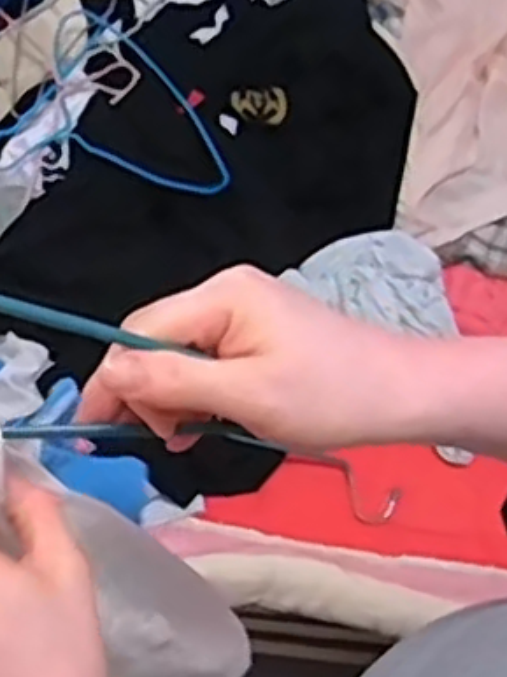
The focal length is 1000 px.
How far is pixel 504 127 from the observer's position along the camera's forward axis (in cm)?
120.2

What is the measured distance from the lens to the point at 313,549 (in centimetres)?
103.2

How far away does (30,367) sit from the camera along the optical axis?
102.1 cm

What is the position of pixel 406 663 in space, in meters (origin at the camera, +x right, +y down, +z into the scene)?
(0.081, 0.172, 0.516)

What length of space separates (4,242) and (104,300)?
0.164 meters

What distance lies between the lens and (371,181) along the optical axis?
1.161m

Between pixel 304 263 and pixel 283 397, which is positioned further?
pixel 304 263

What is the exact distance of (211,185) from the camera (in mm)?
1039

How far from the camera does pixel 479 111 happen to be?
1.194 metres

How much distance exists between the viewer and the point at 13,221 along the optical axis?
1.128 metres

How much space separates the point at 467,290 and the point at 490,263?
4.1cm

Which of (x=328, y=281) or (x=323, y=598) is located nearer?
(x=323, y=598)

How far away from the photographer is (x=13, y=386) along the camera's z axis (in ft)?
3.279

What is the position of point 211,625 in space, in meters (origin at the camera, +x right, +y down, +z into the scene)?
(-0.027, 0.182, 0.623)

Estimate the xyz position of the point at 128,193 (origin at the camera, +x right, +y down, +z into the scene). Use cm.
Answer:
(-13.3, -15.4, 108.2)

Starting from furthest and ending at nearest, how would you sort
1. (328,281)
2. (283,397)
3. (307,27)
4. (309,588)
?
(307,27)
(328,281)
(309,588)
(283,397)

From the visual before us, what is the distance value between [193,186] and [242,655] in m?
0.541

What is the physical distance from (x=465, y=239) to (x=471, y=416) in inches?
32.77

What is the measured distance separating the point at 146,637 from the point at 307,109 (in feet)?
2.555

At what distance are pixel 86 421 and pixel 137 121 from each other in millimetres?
782

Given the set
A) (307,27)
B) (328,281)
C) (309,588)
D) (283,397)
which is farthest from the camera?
(307,27)

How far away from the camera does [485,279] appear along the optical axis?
3.832ft

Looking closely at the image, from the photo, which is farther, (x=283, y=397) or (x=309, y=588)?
(x=309, y=588)
